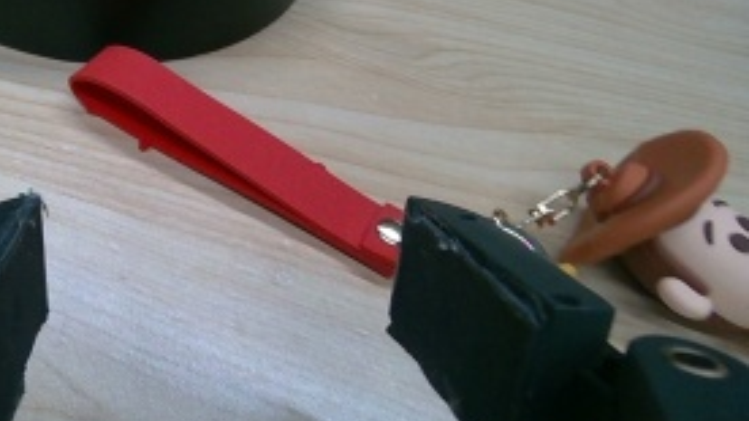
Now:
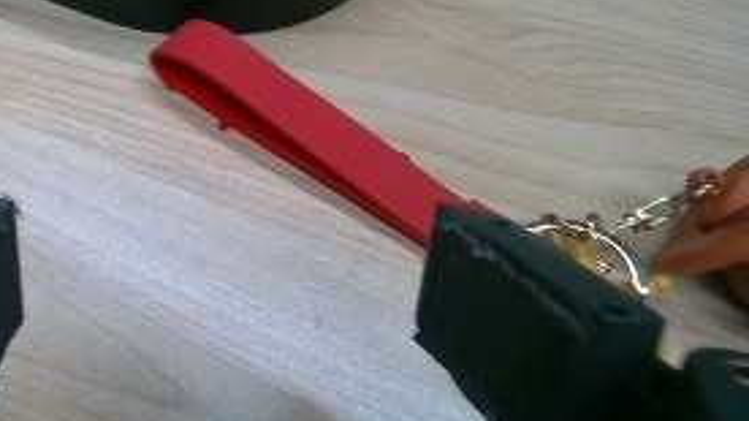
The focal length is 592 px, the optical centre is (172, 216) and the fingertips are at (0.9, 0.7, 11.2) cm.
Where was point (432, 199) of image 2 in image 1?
[348, 205]
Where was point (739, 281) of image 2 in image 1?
[637, 263]
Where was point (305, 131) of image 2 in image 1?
[226, 148]
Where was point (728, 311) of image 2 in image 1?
[631, 296]
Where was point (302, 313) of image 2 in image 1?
[223, 322]
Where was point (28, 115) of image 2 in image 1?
out of view
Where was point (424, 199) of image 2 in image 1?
[343, 206]
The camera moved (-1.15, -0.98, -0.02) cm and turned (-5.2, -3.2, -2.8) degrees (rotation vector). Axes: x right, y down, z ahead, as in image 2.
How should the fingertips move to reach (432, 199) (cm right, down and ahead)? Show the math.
Same point in image 1: (348, 205)
Lens distortion: small
Without the rotation = (348, 205) rotated by (5.2, 3.2, 2.8) degrees = (387, 160)
Disparity in x = 387 - 432 = -45 px
Pixels from centre = 387 - 172 = 215 px
Depth = (focal length * move right - pixels from centre * move ahead) / disparity = (592 * (-1.15) - 215 * (-0.02)) / (-45) = (-680.8 - (-4.3)) / (-45) = -676.5 / (-45) = 15.0 cm
Right of the camera = (x - centre x) * depth / focal length = (432 - 172) * 15.0 / 592 = 6.6 cm
Down from the camera = (y - centre y) * depth / focal length = (199 - 216) * 15.0 / 592 = -0.4 cm
Offset = (right, down, depth) - fingertips = (6.6, -0.4, 15.0) - (0.9, 0.7, 11.2) = (5.7, -1.1, 3.8) cm
Is that point where the fingertips would close? no
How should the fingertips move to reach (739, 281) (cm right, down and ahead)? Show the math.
Same point in image 1: (637, 263)
Lens distortion: small
Without the rotation = (637, 263) rotated by (5.2, 3.2, 2.8) degrees = (689, 235)
Disparity in x = 689 - 739 = -50 px
Pixels from centre = 689 - 172 = 517 px
Depth = (focal length * move right - pixels from centre * move ahead) / disparity = (592 * (-1.15) - 517 * (-0.02)) / (-50) = (-680.8 - (-10.34)) / (-50) = -670.46 / (-50) = 13.4 cm
Right of the camera = (x - centre x) * depth / focal length = (739 - 172) * 13.4 / 592 = 12.8 cm
Down from the camera = (y - centre y) * depth / focal length = (281 - 216) * 13.4 / 592 = 1.5 cm
Offset = (right, down, depth) - fingertips = (12.8, 1.5, 13.4) - (0.9, 0.7, 11.2) = (11.9, 0.8, 2.2) cm
Is that point where the fingertips would close? no
